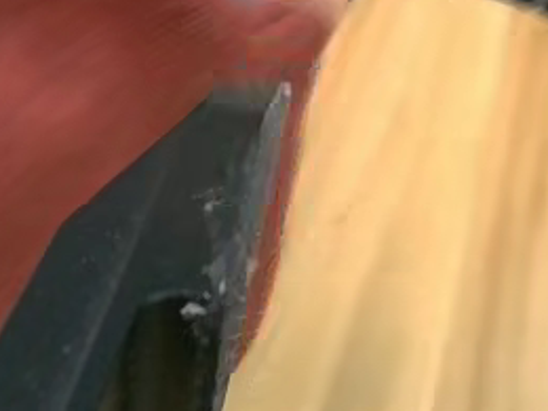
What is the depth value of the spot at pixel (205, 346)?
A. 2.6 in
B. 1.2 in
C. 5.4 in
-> A. 2.6 in
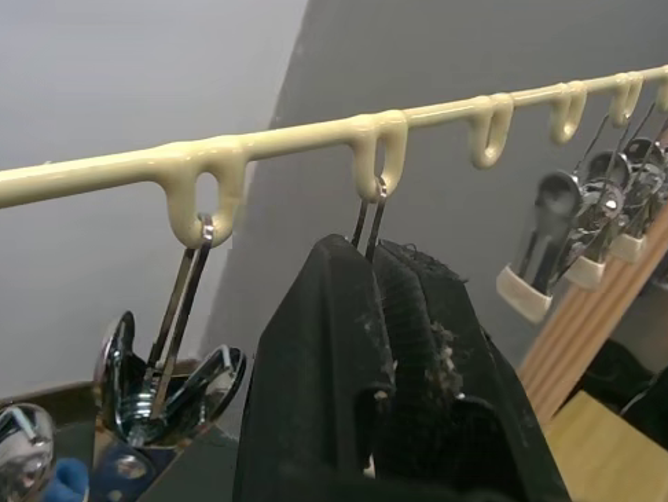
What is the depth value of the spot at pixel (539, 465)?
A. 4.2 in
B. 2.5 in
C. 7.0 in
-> B. 2.5 in
